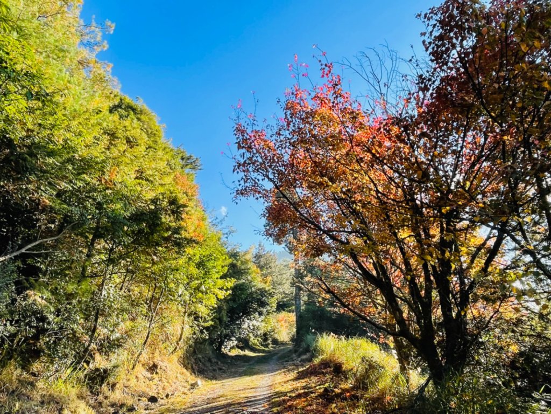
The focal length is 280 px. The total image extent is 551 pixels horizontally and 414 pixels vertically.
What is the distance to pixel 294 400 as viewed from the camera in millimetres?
6926

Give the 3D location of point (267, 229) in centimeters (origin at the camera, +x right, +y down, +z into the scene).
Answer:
(-20, 56, 670)

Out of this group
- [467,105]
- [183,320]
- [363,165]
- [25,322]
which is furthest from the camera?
[183,320]

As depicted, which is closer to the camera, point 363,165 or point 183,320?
point 363,165

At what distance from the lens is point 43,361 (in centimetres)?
647

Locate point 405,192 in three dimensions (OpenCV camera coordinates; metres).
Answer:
(1.86, -0.21, 3.94)

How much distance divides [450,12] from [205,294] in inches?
497

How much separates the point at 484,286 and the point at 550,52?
2951mm

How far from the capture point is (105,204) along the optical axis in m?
6.55

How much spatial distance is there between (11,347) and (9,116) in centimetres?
500

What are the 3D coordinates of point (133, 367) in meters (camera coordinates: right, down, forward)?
(-4.76, 5.38, 9.26)

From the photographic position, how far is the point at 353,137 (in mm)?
4387

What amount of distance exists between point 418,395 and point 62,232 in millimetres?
7642

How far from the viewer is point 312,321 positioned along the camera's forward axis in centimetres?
2039

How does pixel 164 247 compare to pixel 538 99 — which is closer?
pixel 538 99

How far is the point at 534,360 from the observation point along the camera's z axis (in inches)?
147

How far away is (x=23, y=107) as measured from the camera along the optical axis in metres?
4.83

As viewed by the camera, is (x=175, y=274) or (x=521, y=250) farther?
(x=175, y=274)

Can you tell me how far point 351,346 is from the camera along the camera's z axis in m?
9.91

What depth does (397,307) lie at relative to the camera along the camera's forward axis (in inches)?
194

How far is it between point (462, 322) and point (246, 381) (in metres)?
9.78

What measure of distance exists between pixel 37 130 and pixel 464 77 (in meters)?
7.48

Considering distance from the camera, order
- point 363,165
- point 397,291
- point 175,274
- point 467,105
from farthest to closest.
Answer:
point 175,274 > point 397,291 > point 363,165 > point 467,105
